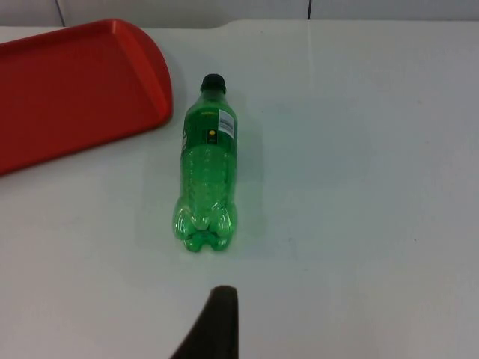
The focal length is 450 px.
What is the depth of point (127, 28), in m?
0.668
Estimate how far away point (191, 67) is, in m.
0.653
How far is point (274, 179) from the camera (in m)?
0.517
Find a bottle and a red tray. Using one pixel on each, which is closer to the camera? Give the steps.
Bottle: pixel (205, 209), depth: about 42.7 cm
Red tray: pixel (88, 85), depth: about 62.2 cm
Comparison: 42.7 < 62.2
Closer to the camera: bottle
